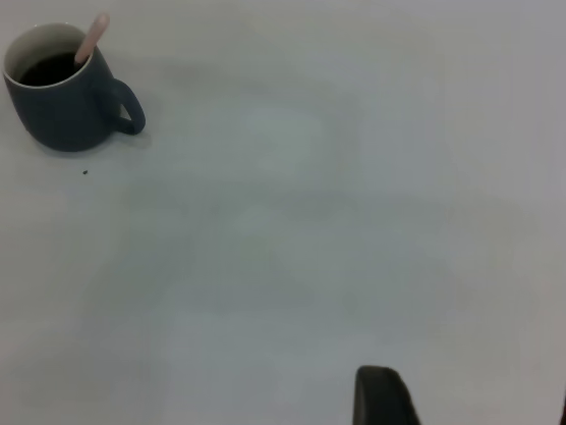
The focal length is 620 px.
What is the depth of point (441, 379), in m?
0.43
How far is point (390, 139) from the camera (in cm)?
52.3
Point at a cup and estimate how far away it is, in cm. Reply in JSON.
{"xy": [71, 114], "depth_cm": 48.2}
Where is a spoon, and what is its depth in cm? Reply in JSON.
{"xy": [92, 40], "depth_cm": 47.1}
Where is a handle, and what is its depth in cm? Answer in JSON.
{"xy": [116, 89], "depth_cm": 48.5}
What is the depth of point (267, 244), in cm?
48.0
